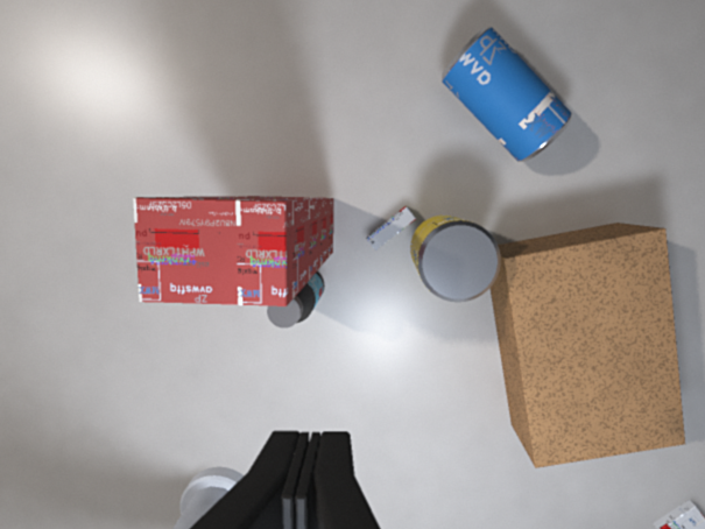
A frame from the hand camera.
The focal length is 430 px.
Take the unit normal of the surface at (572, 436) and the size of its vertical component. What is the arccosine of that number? 0°
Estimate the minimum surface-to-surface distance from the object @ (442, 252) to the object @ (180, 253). 8.7 centimeters
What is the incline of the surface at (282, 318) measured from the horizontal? 0°
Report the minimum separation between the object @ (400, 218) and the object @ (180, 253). 3.7 centimeters
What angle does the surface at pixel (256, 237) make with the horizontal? 0°
